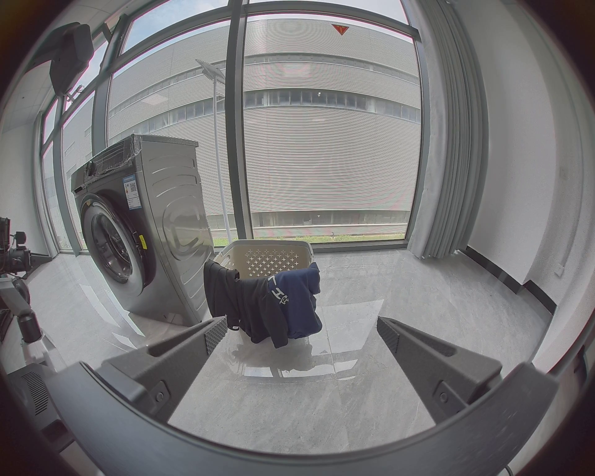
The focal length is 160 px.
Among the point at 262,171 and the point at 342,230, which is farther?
the point at 342,230

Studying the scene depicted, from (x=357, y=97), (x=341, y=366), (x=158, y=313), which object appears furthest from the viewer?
(x=357, y=97)

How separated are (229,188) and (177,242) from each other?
2.174ft

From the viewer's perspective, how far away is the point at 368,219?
1.315 m

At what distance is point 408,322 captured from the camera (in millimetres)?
653

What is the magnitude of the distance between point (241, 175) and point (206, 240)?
19.84 inches

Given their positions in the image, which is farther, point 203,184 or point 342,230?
point 342,230

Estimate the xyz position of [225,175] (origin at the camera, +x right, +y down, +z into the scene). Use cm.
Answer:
(-51.8, -44.9, 105.5)

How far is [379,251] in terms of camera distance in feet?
4.309

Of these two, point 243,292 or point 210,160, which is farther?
point 210,160

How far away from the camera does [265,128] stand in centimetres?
97.6

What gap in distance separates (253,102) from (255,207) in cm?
77.8

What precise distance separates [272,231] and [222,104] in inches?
40.32

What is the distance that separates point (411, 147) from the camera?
105.7 cm

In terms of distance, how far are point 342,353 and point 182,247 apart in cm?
79.7

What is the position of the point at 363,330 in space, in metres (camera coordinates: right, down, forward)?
(0.301, 0.427, 0.651)

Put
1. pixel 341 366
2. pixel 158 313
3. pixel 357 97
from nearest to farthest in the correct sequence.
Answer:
pixel 341 366 → pixel 158 313 → pixel 357 97

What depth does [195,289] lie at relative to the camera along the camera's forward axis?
0.663m

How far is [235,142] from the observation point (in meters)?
0.866

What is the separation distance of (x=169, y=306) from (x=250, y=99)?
1.315m

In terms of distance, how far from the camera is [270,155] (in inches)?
41.76

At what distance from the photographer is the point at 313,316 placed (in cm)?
49.8

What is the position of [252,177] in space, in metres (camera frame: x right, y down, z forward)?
(-0.332, -0.441, 1.119)
